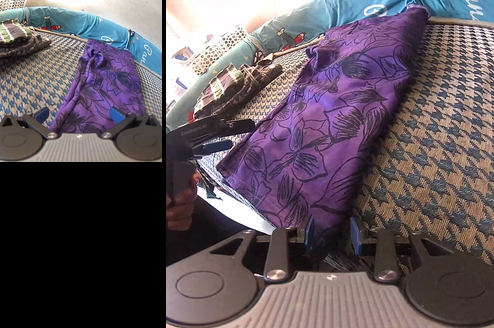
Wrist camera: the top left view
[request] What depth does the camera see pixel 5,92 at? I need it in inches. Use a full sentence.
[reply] The depth of pixel 5,92 is 6.3 in.
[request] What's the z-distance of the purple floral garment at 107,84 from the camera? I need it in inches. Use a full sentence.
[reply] From where the picture was taken, the purple floral garment at 107,84 is about 9.8 in away.
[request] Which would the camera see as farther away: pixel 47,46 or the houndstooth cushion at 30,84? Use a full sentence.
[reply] Comparing the houndstooth cushion at 30,84 and pixel 47,46, the more distant object is pixel 47,46.
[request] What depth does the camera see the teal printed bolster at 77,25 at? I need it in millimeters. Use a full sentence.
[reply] The z-distance from the camera to the teal printed bolster at 77,25 is 485 mm.
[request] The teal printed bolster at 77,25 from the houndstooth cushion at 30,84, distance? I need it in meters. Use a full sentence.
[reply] In the real scene, the teal printed bolster at 77,25 and the houndstooth cushion at 30,84 are separated by 0.459 m, point to point.
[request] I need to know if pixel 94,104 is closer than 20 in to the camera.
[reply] yes
